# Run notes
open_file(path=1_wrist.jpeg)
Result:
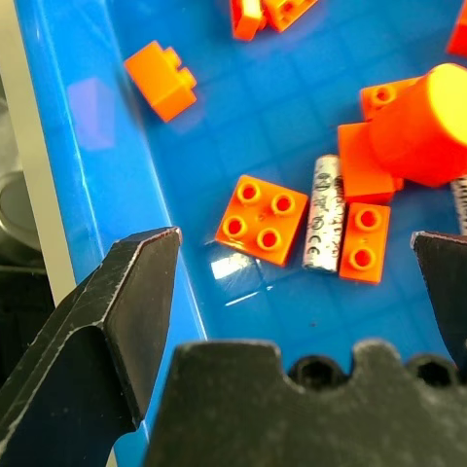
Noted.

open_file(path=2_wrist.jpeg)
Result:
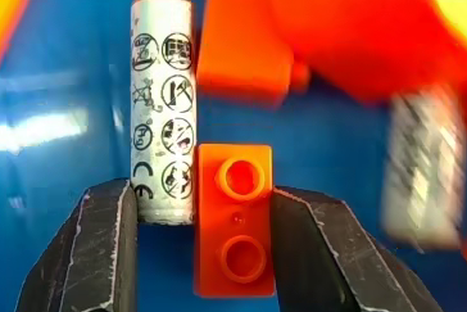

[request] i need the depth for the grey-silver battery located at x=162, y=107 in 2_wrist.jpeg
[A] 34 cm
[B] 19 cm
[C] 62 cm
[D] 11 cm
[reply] D
